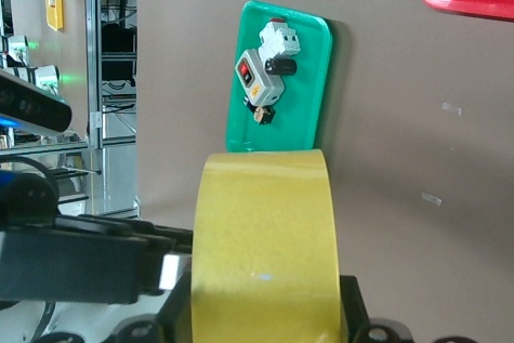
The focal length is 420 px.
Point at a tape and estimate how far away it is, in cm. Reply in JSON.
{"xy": [267, 337], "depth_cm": 14.3}
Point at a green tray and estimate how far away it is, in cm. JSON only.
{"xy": [291, 131], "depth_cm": 78.2}
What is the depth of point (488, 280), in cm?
52.7
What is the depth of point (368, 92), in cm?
64.5
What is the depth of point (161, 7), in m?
1.208
